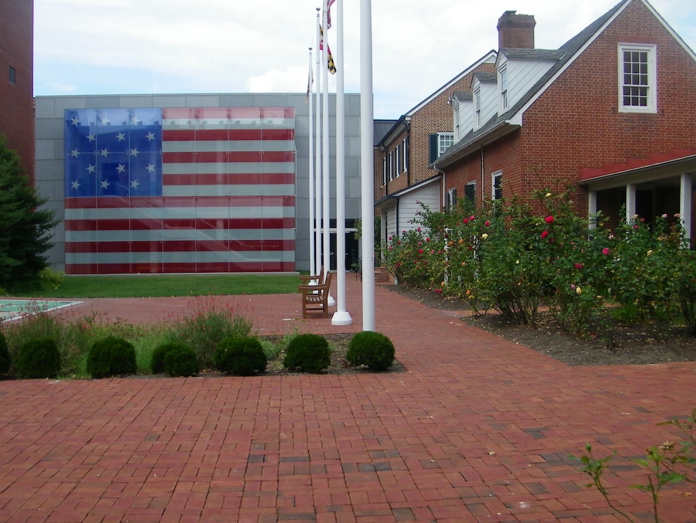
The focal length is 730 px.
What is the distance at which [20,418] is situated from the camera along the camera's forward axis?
21.7 ft

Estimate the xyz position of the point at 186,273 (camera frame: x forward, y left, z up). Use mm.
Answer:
(40828, 9048, -650)

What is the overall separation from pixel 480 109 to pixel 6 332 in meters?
17.5

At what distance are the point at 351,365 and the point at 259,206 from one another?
33.3m

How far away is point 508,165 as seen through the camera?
19.2 meters

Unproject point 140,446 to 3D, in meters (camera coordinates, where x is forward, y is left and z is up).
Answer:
(5.72, 1.65, -1.47)

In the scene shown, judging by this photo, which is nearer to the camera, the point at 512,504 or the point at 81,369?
the point at 512,504

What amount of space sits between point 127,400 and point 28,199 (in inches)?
989

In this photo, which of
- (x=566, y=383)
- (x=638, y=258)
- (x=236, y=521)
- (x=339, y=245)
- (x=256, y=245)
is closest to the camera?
(x=236, y=521)

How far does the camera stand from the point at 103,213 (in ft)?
135

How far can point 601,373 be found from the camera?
8.36m

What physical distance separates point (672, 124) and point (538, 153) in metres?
3.69

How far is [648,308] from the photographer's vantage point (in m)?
10.0

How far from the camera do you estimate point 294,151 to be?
42.4 m

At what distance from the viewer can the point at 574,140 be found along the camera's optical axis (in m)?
18.5

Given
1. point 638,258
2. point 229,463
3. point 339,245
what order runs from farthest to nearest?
point 339,245 → point 638,258 → point 229,463

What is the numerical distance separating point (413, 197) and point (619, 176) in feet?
42.6

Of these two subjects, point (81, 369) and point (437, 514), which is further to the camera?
point (81, 369)

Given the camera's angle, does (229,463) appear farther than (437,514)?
Yes

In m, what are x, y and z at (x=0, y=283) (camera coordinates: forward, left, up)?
(28.12, 13.44, -0.84)

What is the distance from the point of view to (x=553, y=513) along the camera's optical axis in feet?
14.1

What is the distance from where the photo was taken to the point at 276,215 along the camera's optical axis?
137ft

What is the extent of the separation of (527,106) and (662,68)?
12.4ft
